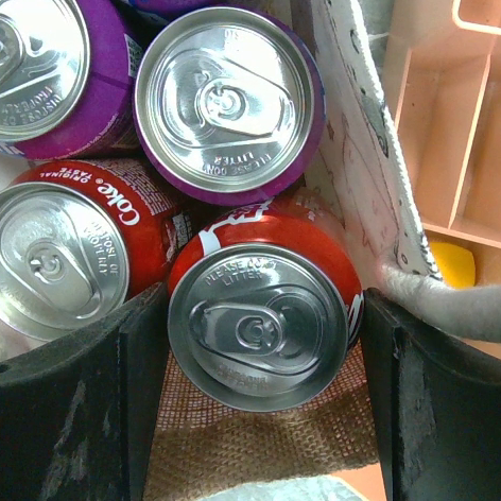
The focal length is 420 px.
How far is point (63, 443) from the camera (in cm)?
6.6
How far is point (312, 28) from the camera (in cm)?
13.9
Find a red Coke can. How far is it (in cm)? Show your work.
Position in the image: (266, 288)
Endpoints: (232, 211), (295, 404)
Apparent span = √((295 − 232)² + (404 − 211)²) = 203 px
Physical span ≈ 5.9 cm
Depth = focal length × physical span ÷ apparent span = 420 × 5.9 ÷ 203 = 12.2 cm
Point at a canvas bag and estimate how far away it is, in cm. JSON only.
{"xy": [209, 447], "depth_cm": 12.8}
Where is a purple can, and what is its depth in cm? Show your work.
Position in the image: (230, 119)
Endpoints: (135, 106), (324, 106)
Apparent span = 324 − 135 = 189 px
Physical span ≈ 5.8 cm
Depth = focal length × physical span ÷ apparent span = 420 × 5.8 ÷ 189 = 12.9 cm
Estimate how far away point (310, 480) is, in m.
0.30
